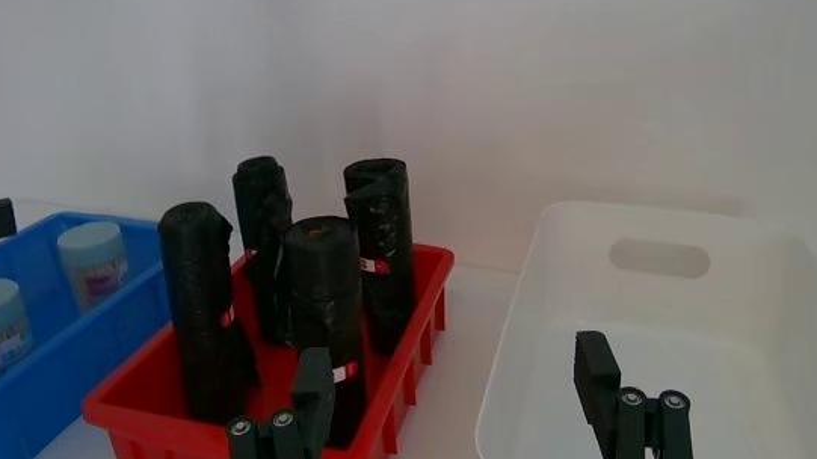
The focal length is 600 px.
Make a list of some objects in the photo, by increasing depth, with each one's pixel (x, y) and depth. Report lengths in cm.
1. black plastic bag roll: [320, 252], 33.2 cm
2. black plastic bag roll: [218, 360], 39.2 cm
3. black plastic bag roll: [376, 201], 42.5 cm
4. black plastic bag roll: [263, 201], 44.7 cm
5. plastic jar: [94, 258], 50.6 cm

